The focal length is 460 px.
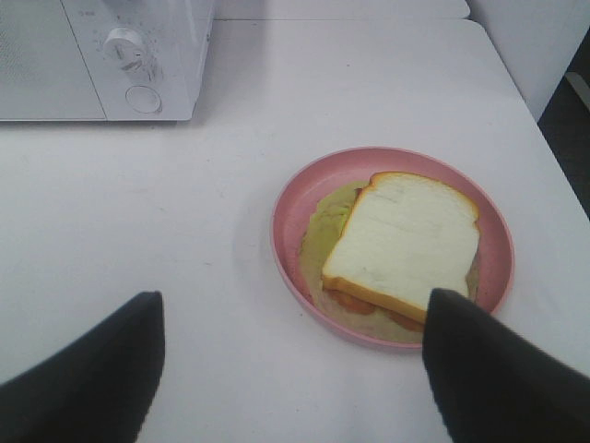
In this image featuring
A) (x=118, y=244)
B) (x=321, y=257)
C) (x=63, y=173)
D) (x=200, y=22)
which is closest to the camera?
(x=321, y=257)

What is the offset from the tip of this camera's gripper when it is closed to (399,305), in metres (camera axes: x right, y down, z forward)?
(0.077, 0.043, 0.218)

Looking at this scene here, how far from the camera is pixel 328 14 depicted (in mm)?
689

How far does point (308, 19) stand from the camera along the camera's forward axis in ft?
2.23

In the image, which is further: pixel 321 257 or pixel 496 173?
pixel 496 173

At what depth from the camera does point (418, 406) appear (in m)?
0.34

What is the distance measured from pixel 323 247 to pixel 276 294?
0.06m

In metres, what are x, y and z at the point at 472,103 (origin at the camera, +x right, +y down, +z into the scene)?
(0.217, -0.122, 0.566)

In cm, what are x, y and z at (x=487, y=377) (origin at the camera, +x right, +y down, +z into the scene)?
(3.7, 3.3, 8.9)

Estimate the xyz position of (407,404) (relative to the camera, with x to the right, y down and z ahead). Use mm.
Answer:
(83, 147, 340)

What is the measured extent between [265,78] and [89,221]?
0.28m

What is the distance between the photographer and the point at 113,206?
0.45 metres

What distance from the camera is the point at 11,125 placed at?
20.63 inches

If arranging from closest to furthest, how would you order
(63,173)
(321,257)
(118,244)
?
(321,257)
(118,244)
(63,173)

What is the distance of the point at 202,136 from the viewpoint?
518mm

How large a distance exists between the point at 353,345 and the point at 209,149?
0.859 feet

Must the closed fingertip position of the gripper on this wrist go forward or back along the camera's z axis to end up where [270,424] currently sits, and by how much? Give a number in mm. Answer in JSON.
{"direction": "forward", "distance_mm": 210}

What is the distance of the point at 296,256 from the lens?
16.06 inches

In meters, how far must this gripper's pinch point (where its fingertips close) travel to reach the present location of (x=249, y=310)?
0.27

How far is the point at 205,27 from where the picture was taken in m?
0.58

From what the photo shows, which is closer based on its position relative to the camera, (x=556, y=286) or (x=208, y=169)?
(x=556, y=286)

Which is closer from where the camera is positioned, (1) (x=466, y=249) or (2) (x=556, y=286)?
(1) (x=466, y=249)

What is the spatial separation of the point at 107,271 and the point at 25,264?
7.4 centimetres

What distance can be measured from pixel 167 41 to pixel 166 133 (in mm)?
115

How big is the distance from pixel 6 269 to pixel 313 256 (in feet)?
0.88

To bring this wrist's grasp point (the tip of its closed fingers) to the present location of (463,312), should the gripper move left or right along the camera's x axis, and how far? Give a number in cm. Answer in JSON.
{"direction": "right", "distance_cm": 3.7}

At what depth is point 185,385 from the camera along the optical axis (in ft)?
1.14
